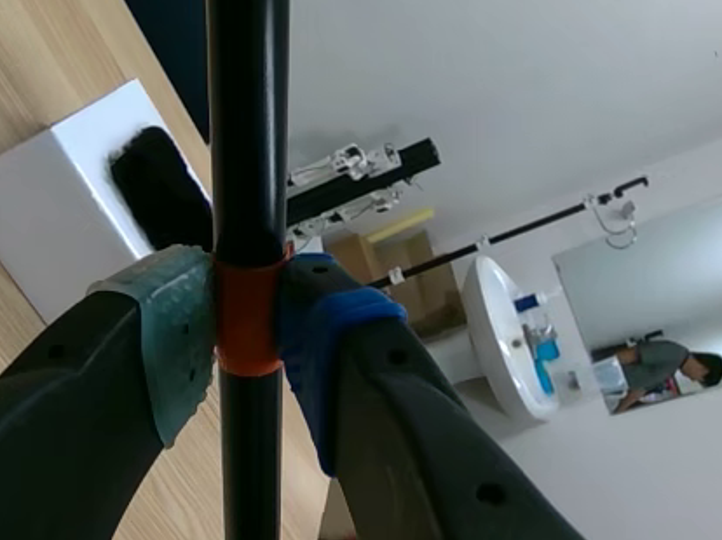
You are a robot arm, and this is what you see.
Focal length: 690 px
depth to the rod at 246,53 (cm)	10
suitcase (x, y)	Not in frame.
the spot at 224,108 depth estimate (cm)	11
